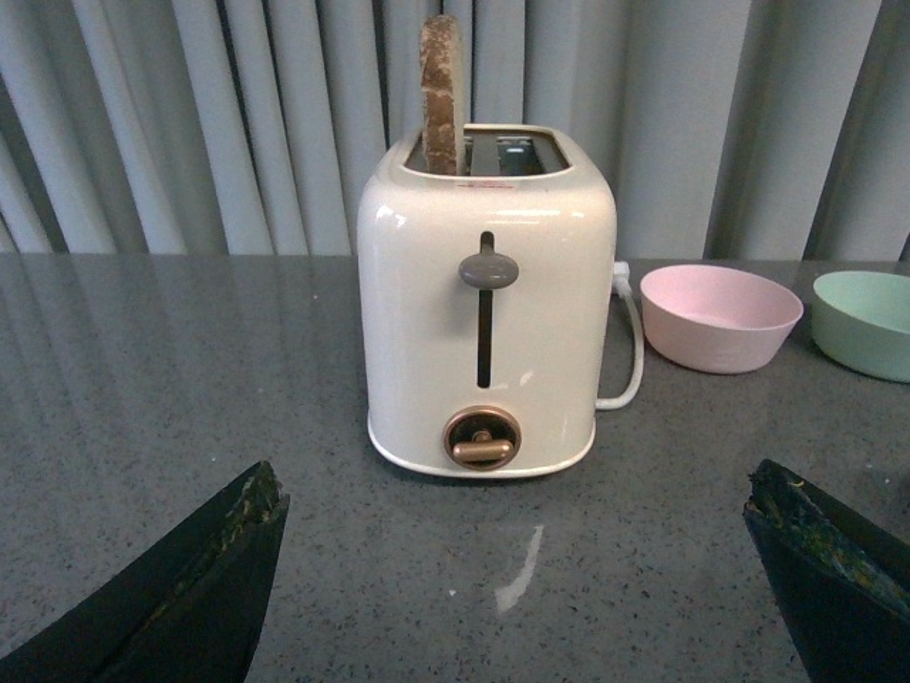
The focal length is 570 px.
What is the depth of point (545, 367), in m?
0.270
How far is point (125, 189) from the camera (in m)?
0.631
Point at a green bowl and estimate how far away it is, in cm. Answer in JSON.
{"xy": [868, 337], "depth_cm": 39.7}
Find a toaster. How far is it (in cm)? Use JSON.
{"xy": [485, 266], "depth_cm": 22.3}
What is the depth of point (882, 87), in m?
0.545
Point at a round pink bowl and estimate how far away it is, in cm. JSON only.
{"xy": [715, 335], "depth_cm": 39.1}
